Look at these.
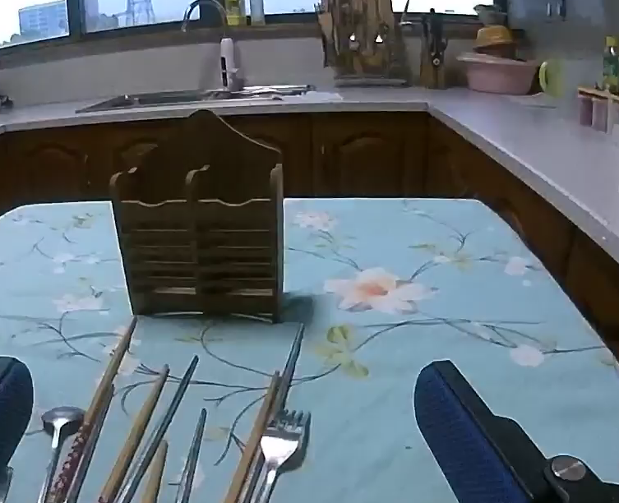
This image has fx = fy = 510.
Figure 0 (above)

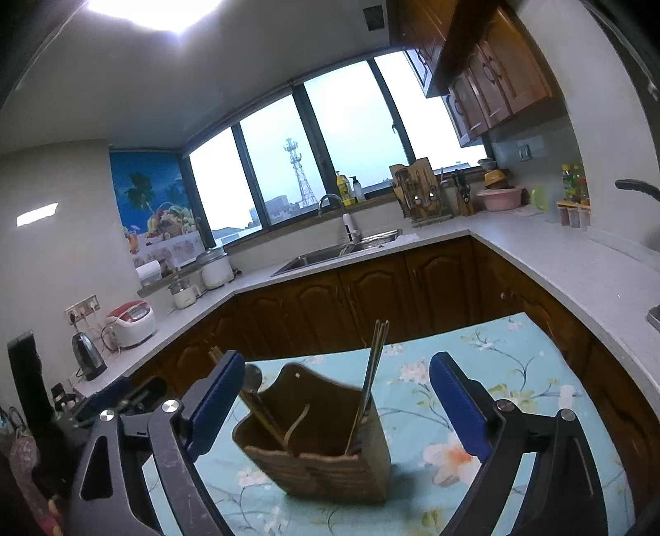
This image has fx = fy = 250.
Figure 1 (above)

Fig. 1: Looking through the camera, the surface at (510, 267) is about 0.66 metres away.
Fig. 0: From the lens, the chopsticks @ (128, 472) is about 0.28 metres away.
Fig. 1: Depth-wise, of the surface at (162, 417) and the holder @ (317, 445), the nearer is the surface at (162, 417).
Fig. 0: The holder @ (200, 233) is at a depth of 0.43 metres.
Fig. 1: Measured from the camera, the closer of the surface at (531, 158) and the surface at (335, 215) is the surface at (531, 158).
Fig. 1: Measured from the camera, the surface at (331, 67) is 1.48 metres away.
